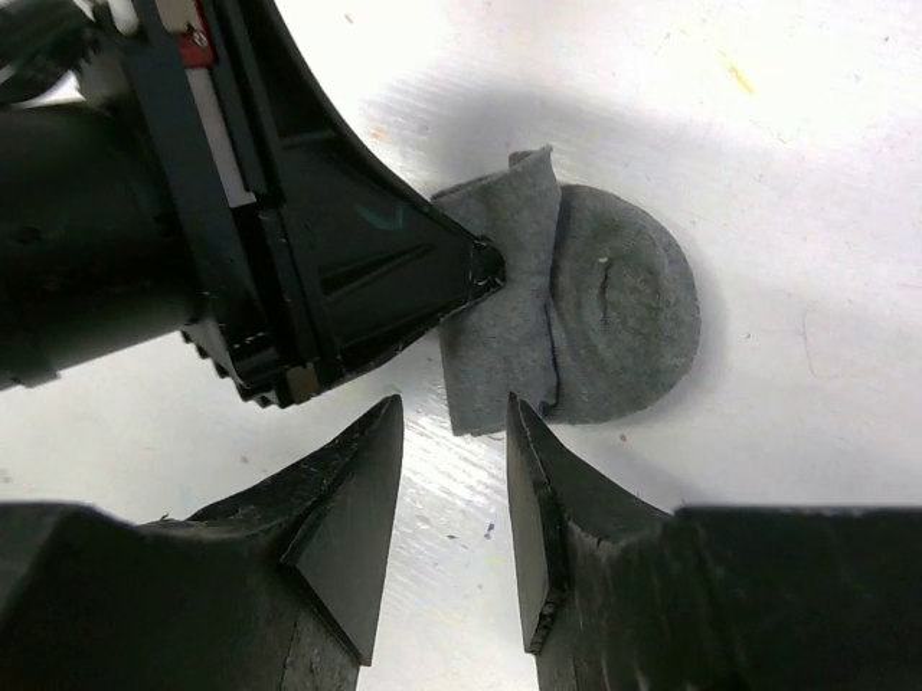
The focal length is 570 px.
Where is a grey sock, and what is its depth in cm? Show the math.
Position in the image: (625, 317)
Edge pixels: (621, 416), (629, 204)
Size in the image = √((629 - 621)² + (416 - 204)²) = 212 px
Physical size ≈ 7.4 cm
Distance = focal length × physical size / size in the image = 570 × 7.4 / 212 = 19.9 cm
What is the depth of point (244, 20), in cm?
12.1
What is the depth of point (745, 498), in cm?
19.6
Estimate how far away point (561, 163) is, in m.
0.219
